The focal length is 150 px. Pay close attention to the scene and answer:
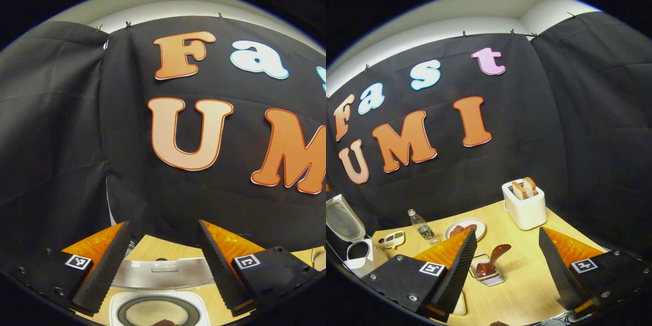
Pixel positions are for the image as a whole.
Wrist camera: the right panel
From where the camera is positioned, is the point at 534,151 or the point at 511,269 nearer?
the point at 511,269

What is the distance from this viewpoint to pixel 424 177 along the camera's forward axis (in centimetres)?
80.8

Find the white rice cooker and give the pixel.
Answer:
(364, 260)

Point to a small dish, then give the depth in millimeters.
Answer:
[394,238], 612 millimeters

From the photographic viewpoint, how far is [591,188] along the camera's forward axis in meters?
0.743

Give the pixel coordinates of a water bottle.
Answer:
[421,225]

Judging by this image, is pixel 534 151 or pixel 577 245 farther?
pixel 534 151

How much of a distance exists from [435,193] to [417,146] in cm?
34.8

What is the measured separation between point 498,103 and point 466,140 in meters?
0.321

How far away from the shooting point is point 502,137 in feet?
2.829

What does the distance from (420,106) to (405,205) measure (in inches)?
27.94

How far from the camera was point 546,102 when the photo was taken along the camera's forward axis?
0.860 meters

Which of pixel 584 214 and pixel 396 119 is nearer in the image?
pixel 396 119

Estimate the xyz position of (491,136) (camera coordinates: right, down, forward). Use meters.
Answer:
(0.013, -0.175, 0.849)

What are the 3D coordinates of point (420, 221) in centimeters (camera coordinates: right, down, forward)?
(-30.0, 27.6, 52.3)

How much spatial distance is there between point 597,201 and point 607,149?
0.387 m

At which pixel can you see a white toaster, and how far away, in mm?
(524, 205), 476 mm

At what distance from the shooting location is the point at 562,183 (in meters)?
0.991

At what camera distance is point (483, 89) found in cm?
77.5

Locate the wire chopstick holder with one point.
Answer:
(487, 274)

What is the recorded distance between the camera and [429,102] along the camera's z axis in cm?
72.4

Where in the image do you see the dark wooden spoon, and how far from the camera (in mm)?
(494, 258), 272 mm

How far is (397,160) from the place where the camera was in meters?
0.750
